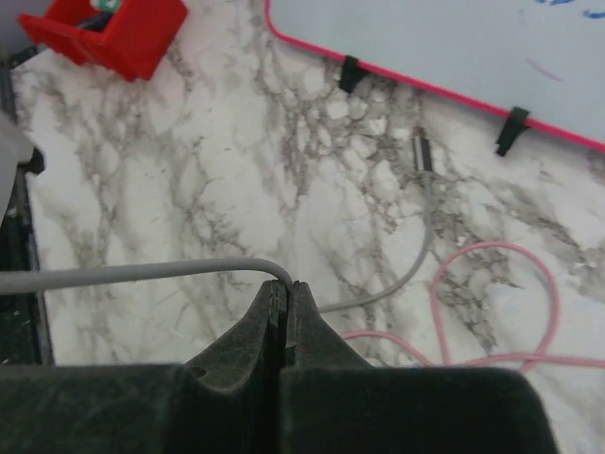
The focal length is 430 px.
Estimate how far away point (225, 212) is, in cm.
41.4
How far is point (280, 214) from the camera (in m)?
0.40
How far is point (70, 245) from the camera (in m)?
0.46
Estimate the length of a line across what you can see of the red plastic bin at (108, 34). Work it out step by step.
True span ≈ 16.5 cm
Edge pixels: (32, 40), (172, 40)
Span in the image = 172 - 32 = 140 px
